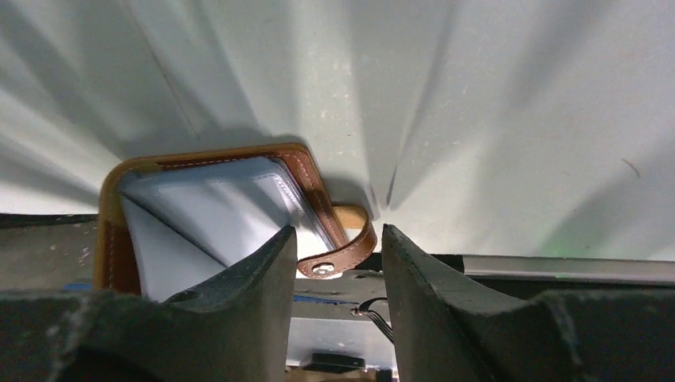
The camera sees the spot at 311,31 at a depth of 8.1 cm.
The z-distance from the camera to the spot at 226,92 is 9.9 cm.
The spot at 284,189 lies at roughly 12.3 cm from the camera.
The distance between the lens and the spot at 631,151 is 10.9 cm.
